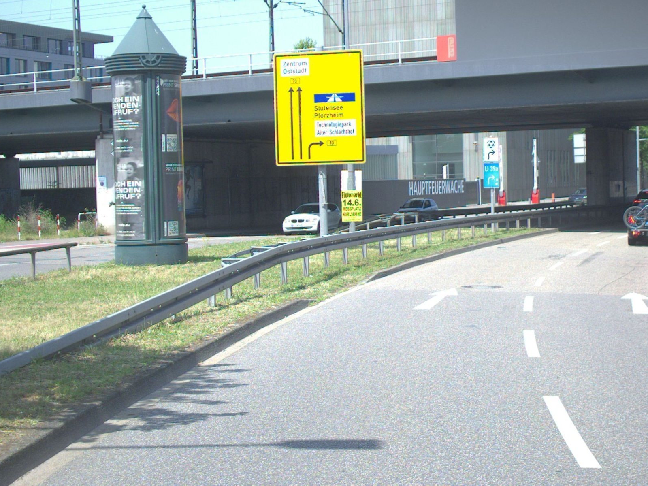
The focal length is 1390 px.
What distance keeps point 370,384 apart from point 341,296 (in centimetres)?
1055

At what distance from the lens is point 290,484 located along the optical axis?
757 centimetres

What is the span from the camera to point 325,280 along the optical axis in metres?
24.8

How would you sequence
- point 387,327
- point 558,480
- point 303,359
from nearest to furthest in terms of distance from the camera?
point 558,480, point 303,359, point 387,327

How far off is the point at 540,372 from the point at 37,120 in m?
59.6

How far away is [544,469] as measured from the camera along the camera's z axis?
8104 mm

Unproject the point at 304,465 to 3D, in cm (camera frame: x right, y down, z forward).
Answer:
(-11, 130, 813)

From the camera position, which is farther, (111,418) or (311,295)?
(311,295)

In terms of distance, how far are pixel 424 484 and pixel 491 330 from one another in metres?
9.39

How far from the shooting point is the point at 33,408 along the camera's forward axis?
30.8 feet

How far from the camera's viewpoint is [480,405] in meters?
10.6

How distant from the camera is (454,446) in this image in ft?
29.1

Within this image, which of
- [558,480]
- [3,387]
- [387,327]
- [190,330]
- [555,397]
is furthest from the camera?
[387,327]

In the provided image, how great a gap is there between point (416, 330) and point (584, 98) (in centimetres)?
3893

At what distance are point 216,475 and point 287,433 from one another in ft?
5.21

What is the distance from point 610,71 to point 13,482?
48333 millimetres

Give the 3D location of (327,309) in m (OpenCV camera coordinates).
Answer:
(0.05, 0.95, 19.87)

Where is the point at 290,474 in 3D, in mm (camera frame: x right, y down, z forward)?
(-192, 1298, 7850)

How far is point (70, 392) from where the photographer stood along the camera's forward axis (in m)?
9.88

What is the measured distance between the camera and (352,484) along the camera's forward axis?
7.66 metres

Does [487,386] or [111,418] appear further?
[487,386]

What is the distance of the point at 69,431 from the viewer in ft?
28.4

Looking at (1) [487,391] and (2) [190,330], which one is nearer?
(1) [487,391]
